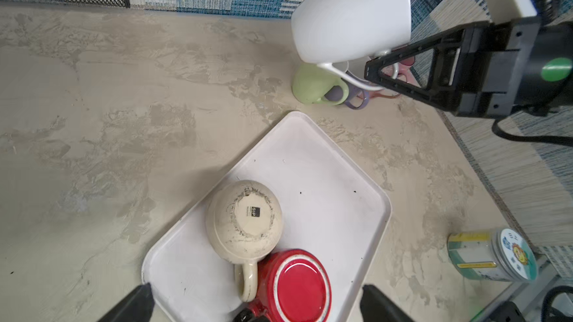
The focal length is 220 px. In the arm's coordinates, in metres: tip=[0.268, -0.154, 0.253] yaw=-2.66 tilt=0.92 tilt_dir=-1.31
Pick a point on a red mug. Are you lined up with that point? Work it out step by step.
Red mug: at (290, 306)
Going straight down, the gripper lands at: (206, 262)
Error right in the image ≈ 0.085 m
Error up in the image ≈ -0.040 m
Image right, in the arm's axes = (cos(yaw), sin(yaw)) = (cos(-2.66), sin(-2.66)) = (-0.886, -0.463)
Image up, in the arm's axes = (-sin(yaw), cos(yaw)) = (0.463, -0.886)
Move = error right * image right + error up * image up = 0.085 * (-0.886, -0.463) + (-0.040) * (0.463, -0.886) = (-0.094, -0.004) m
Target = tip + move = (0.268, -0.154) + (-0.094, -0.004) = (0.174, -0.158) m
Distance to move = sqrt((-0.094)^2 + (-0.004)^2) = 0.094 m
Lined up (within 0.02 m)? 0.094 >= 0.02, so no
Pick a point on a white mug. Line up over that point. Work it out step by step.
White mug: at (351, 20)
Going straight down, the gripper lands at: (206, 262)
Error right in the image ≈ 0.094 m
Error up in the image ≈ 0.190 m
Image right, in the arm's axes = (cos(yaw), sin(yaw)) = (cos(-2.66), sin(-2.66)) = (-0.886, -0.463)
Image up, in the arm's axes = (-sin(yaw), cos(yaw)) = (0.463, -0.886)
Move = error right * image right + error up * image up = 0.094 * (-0.886, -0.463) + 0.190 * (0.463, -0.886) = (0.005, -0.212) m
Target = tip + move = (0.268, -0.154) + (0.005, -0.212) = (0.273, -0.366) m
Distance to move = sqrt(0.005^2 + (-0.212)^2) = 0.212 m
Lined up before moving (within 0.02 m)? 0.212 >= 0.02, so no
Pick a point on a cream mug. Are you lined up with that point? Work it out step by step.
Cream mug: at (244, 217)
Going straight down, the gripper lands at: (206, 262)
Error right in the image ≈ 0.032 m
Error up in the image ≈ 0.046 m
Image right, in the arm's axes = (cos(yaw), sin(yaw)) = (cos(-2.66), sin(-2.66)) = (-0.886, -0.463)
Image up, in the arm's axes = (-sin(yaw), cos(yaw)) = (0.463, -0.886)
Move = error right * image right + error up * image up = 0.032 * (-0.886, -0.463) + 0.046 * (0.463, -0.886) = (-0.007, -0.056) m
Target = tip + move = (0.268, -0.154) + (-0.007, -0.056) = (0.261, -0.210) m
Distance to move = sqrt((-0.007)^2 + (-0.056)^2) = 0.056 m
Lined up (within 0.02 m)? 0.056 >= 0.02, so no
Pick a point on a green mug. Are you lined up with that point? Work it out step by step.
Green mug: at (312, 83)
Going straight down, the gripper lands at: (206, 262)
Error right in the image ≈ 0.173 m
Error up in the image ≈ 0.291 m
Image right, in the arm's axes = (cos(yaw), sin(yaw)) = (cos(-2.66), sin(-2.66)) = (-0.886, -0.463)
Image up, in the arm's axes = (-sin(yaw), cos(yaw)) = (0.463, -0.886)
Move = error right * image right + error up * image up = 0.173 * (-0.886, -0.463) + 0.291 * (0.463, -0.886) = (-0.019, -0.338) m
Target = tip + move = (0.268, -0.154) + (-0.019, -0.338) = (0.249, -0.492) m
Distance to move = sqrt((-0.019)^2 + (-0.338)^2) = 0.339 m
Lined up (within 0.02 m)? 0.339 >= 0.02, so no
